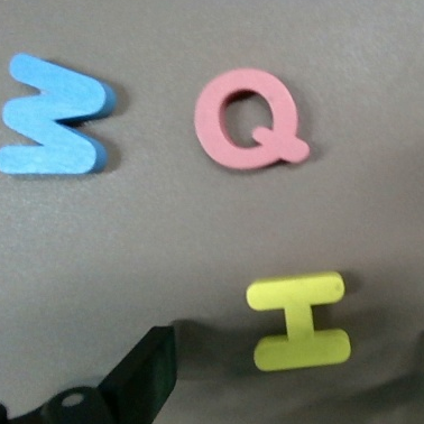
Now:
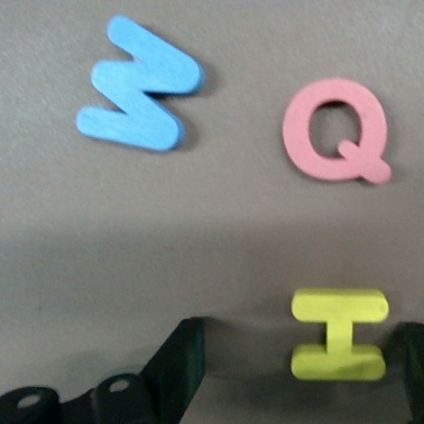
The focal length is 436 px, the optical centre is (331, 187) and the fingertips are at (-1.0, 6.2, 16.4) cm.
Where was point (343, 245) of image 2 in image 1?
[283, 231]
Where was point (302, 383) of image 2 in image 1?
[270, 374]
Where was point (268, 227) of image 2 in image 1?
[205, 227]
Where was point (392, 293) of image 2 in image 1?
[345, 272]
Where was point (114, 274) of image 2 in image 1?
[67, 307]
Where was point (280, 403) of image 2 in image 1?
[261, 397]
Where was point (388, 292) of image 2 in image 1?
[342, 271]
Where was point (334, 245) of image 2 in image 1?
[274, 232]
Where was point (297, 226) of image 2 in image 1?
[233, 220]
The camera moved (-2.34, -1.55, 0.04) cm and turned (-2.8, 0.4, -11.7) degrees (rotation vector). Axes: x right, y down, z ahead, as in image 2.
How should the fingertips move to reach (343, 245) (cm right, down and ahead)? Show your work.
Match in image 1: (283, 231)
Lens distortion: small
With the camera's turn undone = (283, 231) rotated by (2.8, -0.4, 11.7) degrees = (274, 199)
Parallax in x = 274 - 343 = -69 px
Pixels from centre = 274 - 331 = -57 px
Depth = (focal length × move right - pixels from centre × move ahead) / parallax = (436 × (-2.34) - (-57) × 0.04) / (-69) = (-1020.24 - (-2.28)) / (-69) = -1017.96 / (-69) = 14.8 cm
Right of the camera = (x - centre x) × depth / focal length = (343 - 331) × 14.8 / 436 = 0.4 cm
Down from the camera = (y - centre y) × depth / focal length = (245 - 187) × 14.8 / 436 = 2.0 cm
From the fingertips = (right, down, depth) - fingertips = (0.4, 2.0, 14.8) - (-1.0, 6.2, 16.4) = (1.4, -4.2, -1.6) cm
Between the fingers? no
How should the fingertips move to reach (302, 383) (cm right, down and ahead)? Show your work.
Match in image 1: (270, 374)
Lens distortion: small
With the camera's turn undone = (270, 374) rotated by (2.8, -0.4, 11.7) degrees = (234, 333)
Parallax in x = 234 - 302 = -68 px
Pixels from centre = 234 - 331 = -97 px
Depth = (focal length × move right - pixels from centre × move ahead) / parallax = (436 × (-2.34) - (-97) × 0.04) / (-68) = (-1020.24 - (-3.88)) / (-68) = -1016.36 / (-68) = 14.9 cm
Right of the camera = (x - centre x) × depth / focal length = (302 - 331) × 14.9 / 436 = -1.0 cm
Down from the camera = (y - centre y) × depth / focal length = (383 - 187) × 14.9 / 436 = 6.7 cm
From the fingertips = (right, down, depth) - fingertips = (-1.0, 6.7, 14.9) - (-1.0, 6.2, 16.4) = (0.0, 0.5, -1.5) cm
Between the fingers? yes
